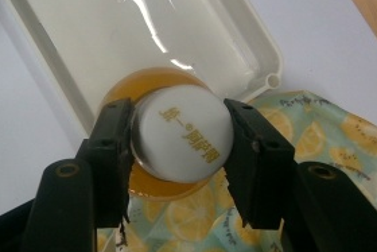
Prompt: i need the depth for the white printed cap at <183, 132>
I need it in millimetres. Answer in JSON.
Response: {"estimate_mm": 92}

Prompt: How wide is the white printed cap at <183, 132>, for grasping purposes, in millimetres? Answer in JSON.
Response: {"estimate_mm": 32}

